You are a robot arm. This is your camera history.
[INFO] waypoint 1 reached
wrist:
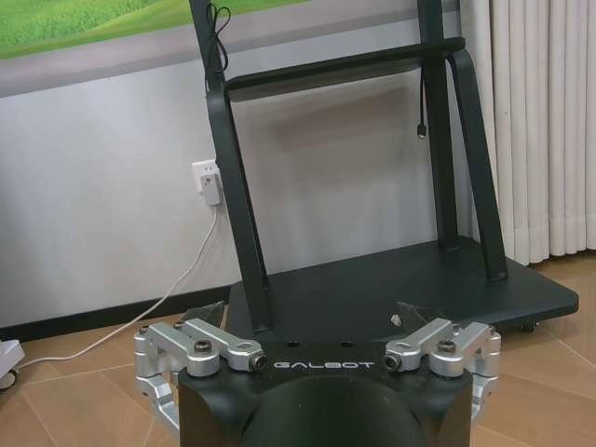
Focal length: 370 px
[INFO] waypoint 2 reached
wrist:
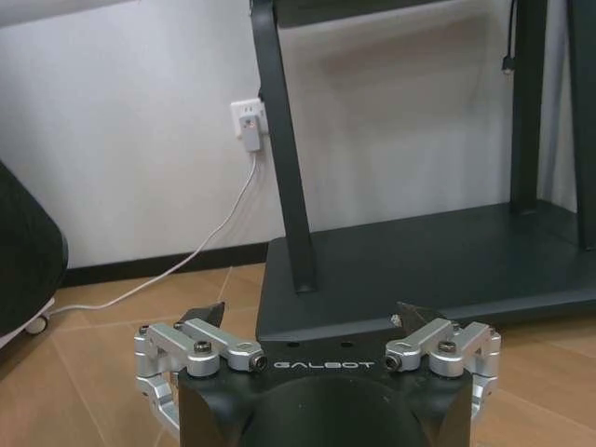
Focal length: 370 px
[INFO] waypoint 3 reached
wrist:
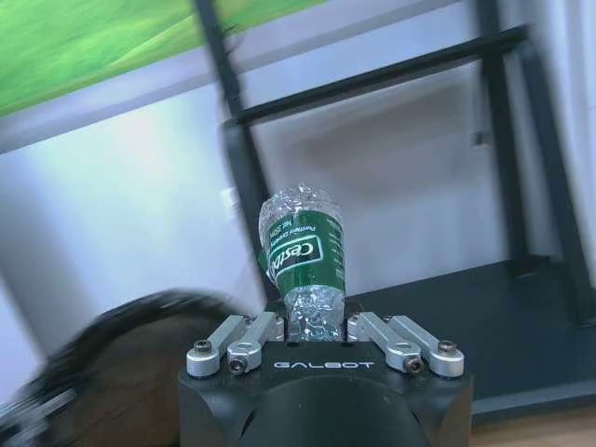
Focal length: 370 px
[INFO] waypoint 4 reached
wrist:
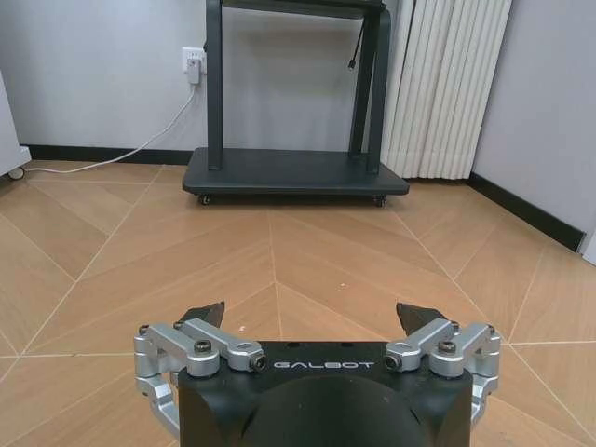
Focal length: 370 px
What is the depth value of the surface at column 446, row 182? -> The distance from the camera to the surface at column 446, row 182 comes out to 1515 mm.
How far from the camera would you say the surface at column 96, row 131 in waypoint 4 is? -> Seen from the camera, the surface at column 96, row 131 in waypoint 4 lies at a depth of 1389 mm.
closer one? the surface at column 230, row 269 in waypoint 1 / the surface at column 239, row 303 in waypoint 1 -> Comparing how far the surface at column 230, row 269 in waypoint 1 and the surface at column 239, row 303 in waypoint 1 are from the camera, the nearer is the surface at column 239, row 303 in waypoint 1.
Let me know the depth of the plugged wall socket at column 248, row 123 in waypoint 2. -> The plugged wall socket at column 248, row 123 in waypoint 2 lies at roughly 885 mm from the camera.
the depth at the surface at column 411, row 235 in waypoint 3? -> The surface at column 411, row 235 in waypoint 3 has a depth from the camera of 937 mm.
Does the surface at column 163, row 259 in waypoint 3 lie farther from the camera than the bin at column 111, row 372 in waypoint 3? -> yes
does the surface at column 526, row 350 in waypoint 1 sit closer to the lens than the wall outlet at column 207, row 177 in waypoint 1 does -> yes
